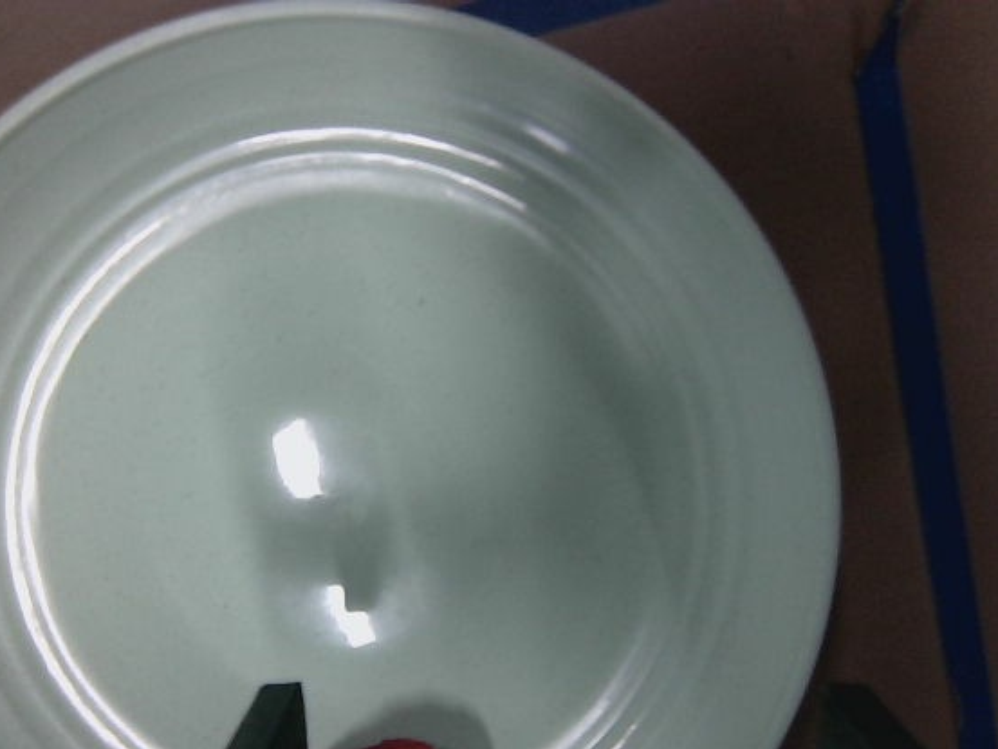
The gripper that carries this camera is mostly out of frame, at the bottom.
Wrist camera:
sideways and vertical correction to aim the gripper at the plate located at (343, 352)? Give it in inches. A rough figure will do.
left 2, up 3
